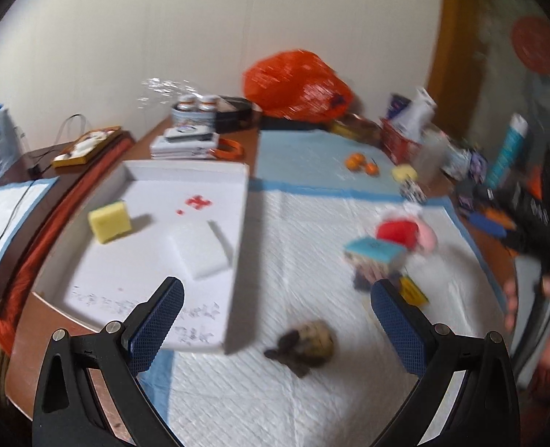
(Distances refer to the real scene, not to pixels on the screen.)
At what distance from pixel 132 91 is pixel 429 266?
1081 mm

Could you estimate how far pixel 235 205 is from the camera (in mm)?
354

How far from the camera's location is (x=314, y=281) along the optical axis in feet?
0.875

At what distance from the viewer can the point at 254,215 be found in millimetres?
344

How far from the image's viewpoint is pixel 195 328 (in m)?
0.202

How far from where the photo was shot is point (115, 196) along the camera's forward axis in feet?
1.103

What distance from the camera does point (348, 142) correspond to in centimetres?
59.5

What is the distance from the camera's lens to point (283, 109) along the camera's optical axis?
22.99 inches

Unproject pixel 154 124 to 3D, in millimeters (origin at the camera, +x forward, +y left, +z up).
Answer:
(773, 499, 409)

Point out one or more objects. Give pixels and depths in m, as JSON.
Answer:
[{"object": "flat white sponge", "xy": [202, 251], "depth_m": 0.256}, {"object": "yellow sponge", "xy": [109, 221], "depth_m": 0.247}, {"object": "white tray", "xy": [151, 258], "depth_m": 0.257}]

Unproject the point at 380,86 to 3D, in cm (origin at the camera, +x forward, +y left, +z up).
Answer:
(72.0, -42.6, 55.3)

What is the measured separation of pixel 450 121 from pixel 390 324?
41.89 inches

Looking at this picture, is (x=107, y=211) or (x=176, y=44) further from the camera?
(x=176, y=44)

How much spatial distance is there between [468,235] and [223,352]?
52.5cm

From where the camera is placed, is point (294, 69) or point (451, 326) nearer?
point (451, 326)

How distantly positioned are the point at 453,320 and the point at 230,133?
2.155 ft

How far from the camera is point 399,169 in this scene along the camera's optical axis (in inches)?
19.67

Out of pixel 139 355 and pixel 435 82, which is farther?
pixel 435 82
